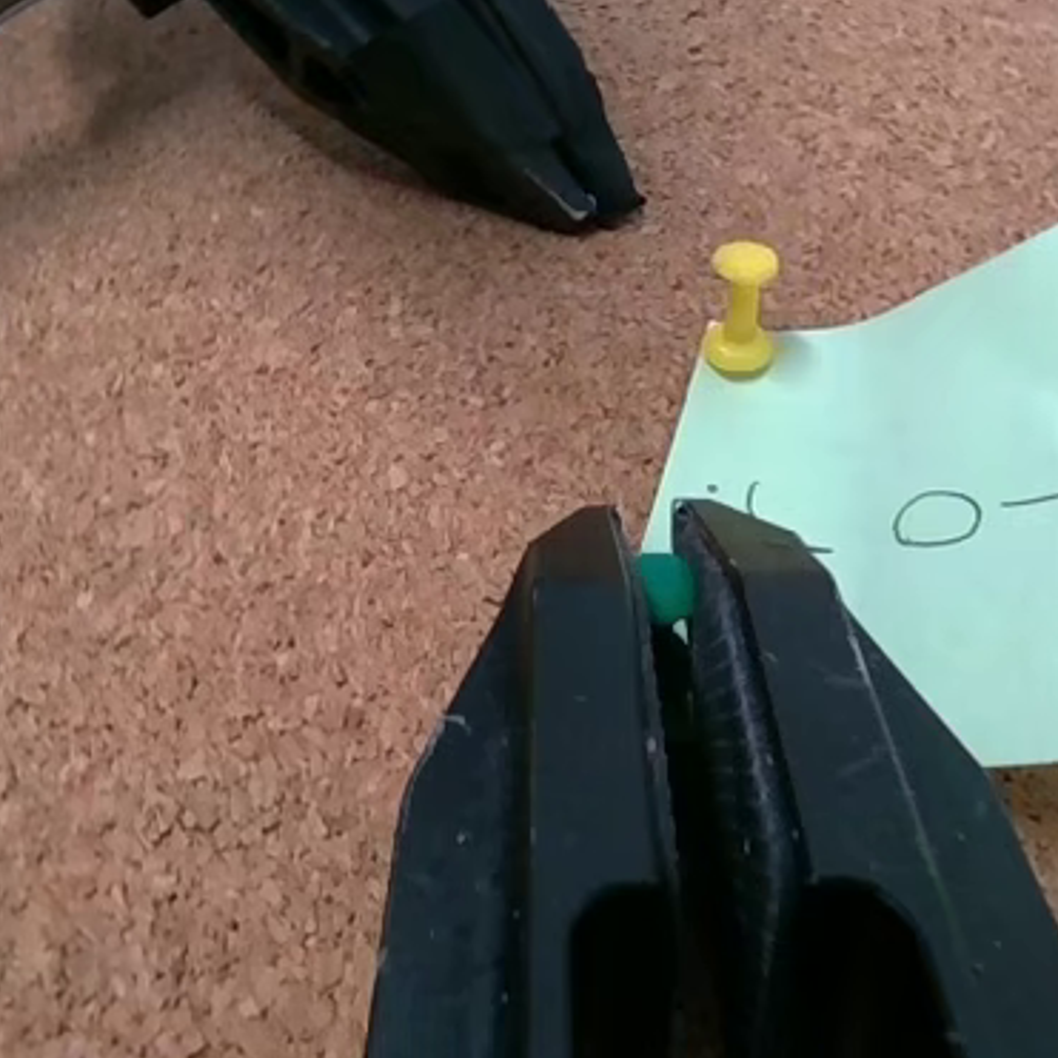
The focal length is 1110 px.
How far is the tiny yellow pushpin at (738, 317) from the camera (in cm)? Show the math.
True size ≈ 1.5 cm
Opposite edges: (735, 375), (744, 244)
Size in the image = sqrt((744 - 735)^2 + (375 - 244)^2) = 131 px
Depth = focal length * true size / size in the image = 1110 * 1.5 / 131 = 12.7 cm
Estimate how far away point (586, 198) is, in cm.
14.1
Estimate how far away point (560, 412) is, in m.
0.123
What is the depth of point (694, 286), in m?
0.133
